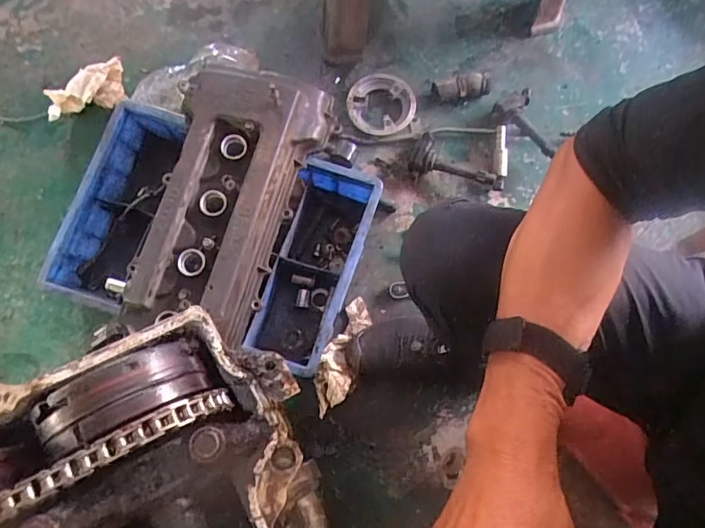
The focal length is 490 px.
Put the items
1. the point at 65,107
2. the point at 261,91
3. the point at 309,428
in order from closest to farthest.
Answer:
1. the point at 261,91
2. the point at 309,428
3. the point at 65,107

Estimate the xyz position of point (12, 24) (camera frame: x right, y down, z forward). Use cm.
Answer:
(-61.4, -43.3, 88.9)

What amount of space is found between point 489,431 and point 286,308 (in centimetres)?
50.9

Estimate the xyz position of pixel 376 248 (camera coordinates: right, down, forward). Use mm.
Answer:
(39, -25, 814)

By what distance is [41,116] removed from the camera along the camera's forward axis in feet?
2.84

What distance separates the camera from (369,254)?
813 mm

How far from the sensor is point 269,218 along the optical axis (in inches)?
27.11

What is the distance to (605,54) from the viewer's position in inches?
36.89

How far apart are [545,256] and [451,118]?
0.61 metres

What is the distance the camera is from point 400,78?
0.88 m

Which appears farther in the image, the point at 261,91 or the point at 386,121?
the point at 386,121

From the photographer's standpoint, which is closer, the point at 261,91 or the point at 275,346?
the point at 261,91

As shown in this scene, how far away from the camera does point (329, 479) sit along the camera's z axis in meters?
0.74

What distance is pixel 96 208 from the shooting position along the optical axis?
2.476ft

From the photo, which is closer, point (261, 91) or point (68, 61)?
point (261, 91)

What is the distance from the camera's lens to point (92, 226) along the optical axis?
2.474 ft

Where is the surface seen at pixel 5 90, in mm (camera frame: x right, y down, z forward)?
(-608, -304, 862)

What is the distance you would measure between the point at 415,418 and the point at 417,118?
20.03 inches

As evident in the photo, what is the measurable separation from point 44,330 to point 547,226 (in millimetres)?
782

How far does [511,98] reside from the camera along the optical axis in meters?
0.89

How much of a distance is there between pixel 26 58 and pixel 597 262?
1.00 m

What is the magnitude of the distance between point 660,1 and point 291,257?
872 millimetres

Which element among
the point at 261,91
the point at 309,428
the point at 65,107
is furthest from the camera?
the point at 65,107
